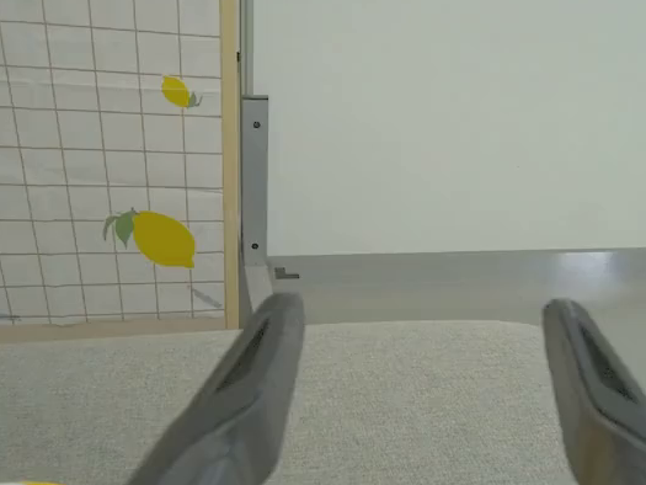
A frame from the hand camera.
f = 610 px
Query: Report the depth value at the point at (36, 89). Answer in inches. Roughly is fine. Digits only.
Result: 31
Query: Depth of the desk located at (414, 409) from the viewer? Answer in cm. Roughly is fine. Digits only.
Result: 37
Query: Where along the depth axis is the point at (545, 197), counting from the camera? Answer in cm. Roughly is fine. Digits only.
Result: 116
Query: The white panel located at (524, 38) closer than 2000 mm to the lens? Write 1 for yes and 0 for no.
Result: 1
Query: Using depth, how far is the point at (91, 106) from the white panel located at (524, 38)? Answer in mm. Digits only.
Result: 693
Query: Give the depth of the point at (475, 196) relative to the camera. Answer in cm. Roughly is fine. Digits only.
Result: 114
